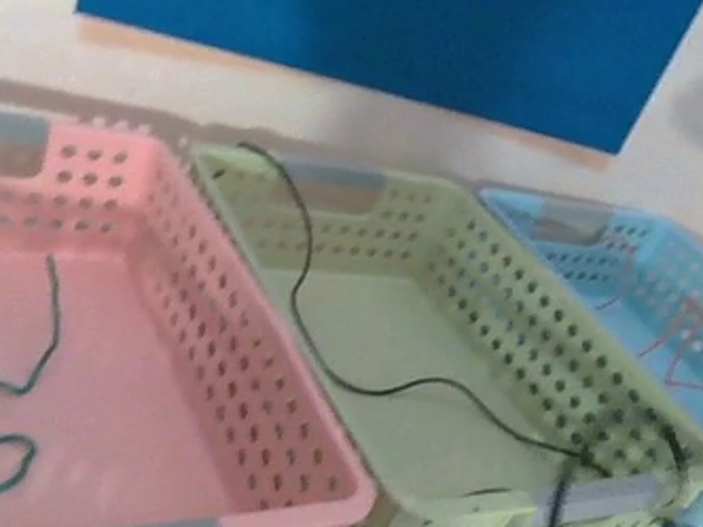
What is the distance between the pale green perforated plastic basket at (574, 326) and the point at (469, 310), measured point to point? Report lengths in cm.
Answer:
Approximately 9.2 cm
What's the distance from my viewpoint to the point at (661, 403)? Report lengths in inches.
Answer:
Approximately 17.5 in
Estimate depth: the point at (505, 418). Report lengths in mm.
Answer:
Approximately 517 mm
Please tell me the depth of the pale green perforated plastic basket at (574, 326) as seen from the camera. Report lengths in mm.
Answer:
Approximately 504 mm
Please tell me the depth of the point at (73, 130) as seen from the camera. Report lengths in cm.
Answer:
Approximately 46.4 cm
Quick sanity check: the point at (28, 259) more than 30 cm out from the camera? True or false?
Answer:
True
